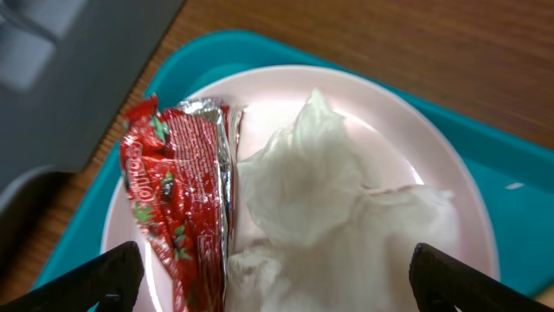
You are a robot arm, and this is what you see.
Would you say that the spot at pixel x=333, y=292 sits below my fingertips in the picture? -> yes
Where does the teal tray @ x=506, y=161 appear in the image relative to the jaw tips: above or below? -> above
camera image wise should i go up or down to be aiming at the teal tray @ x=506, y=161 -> up
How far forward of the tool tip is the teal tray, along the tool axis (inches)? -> 2.1
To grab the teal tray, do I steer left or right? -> right
